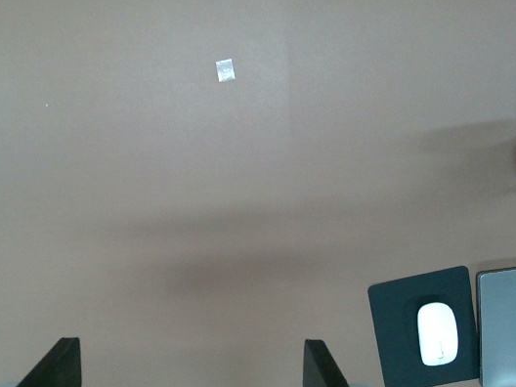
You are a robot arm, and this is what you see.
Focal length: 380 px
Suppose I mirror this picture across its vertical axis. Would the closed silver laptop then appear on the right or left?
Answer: Left.
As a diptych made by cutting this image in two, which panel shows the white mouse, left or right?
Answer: Right.
